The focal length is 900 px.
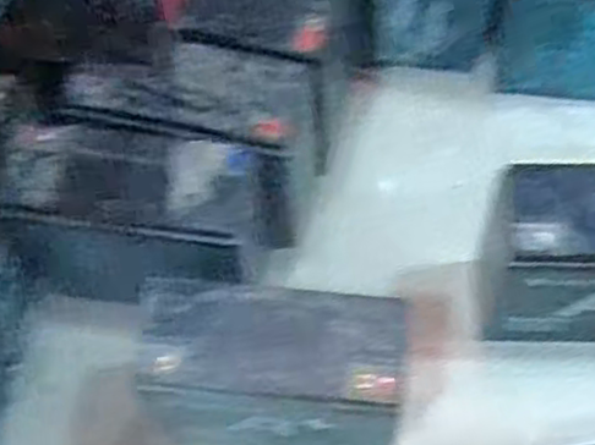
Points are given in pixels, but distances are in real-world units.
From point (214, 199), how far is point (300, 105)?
10.1 centimetres

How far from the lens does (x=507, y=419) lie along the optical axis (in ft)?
2.423

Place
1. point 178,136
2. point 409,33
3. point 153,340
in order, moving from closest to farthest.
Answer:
point 153,340, point 178,136, point 409,33

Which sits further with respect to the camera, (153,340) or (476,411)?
(476,411)

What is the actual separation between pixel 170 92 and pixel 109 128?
5.3 centimetres

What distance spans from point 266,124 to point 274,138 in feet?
0.045

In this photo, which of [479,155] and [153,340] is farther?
[479,155]

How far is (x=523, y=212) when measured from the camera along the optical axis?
0.613 m

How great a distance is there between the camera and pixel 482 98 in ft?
2.756

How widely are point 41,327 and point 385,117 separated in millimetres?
353

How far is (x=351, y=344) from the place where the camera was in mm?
578

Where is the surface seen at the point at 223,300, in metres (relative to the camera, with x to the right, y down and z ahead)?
(-0.048, 0.050, 0.581)

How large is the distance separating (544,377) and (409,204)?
204 millimetres

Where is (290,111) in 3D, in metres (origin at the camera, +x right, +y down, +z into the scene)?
(-0.005, -0.081, 0.657)

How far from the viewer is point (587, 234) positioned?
594 millimetres

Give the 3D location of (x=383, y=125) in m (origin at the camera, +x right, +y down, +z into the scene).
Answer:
(0.079, -0.089, 0.822)

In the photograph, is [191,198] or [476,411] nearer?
[191,198]

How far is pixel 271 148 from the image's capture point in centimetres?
65.0

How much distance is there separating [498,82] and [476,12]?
0.081 m

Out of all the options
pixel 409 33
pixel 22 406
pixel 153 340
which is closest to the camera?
pixel 153 340

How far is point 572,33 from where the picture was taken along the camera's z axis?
0.791m

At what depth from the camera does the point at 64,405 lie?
0.729 metres

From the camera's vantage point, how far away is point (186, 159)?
0.642 meters
